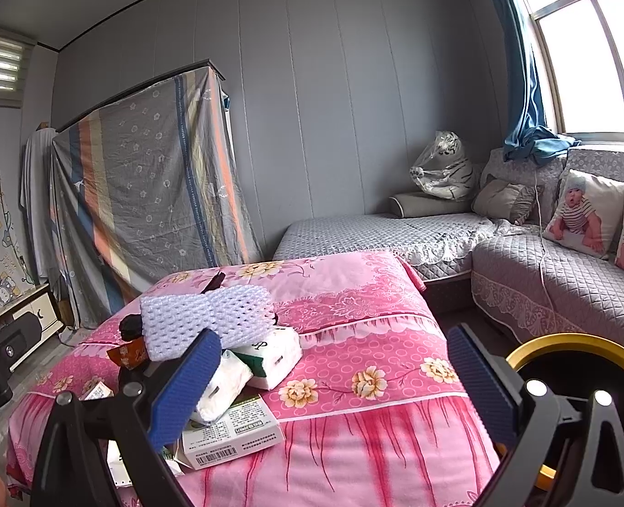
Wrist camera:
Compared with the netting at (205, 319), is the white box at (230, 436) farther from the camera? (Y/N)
N.
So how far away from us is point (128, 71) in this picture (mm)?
~1699 mm.
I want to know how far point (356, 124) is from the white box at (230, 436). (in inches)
~82.5 in.
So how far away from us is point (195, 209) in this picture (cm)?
~154.3 cm.
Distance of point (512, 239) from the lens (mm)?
~1035 mm.
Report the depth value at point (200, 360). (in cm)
~9.5 cm.
